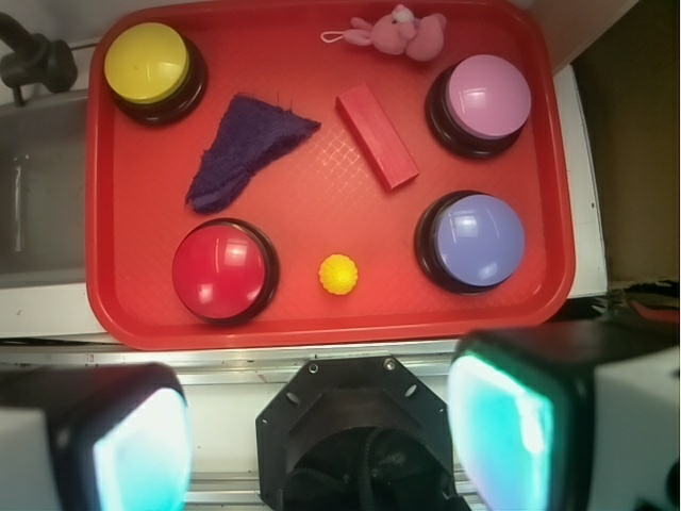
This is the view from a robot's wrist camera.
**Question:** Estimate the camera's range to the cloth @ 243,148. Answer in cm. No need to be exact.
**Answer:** 32 cm

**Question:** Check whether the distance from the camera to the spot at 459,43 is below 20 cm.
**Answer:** no

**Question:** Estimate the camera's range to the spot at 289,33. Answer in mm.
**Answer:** 334 mm

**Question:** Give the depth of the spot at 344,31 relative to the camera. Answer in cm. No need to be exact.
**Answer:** 33 cm

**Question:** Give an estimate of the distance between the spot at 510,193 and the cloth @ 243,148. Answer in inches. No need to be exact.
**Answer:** 10 in

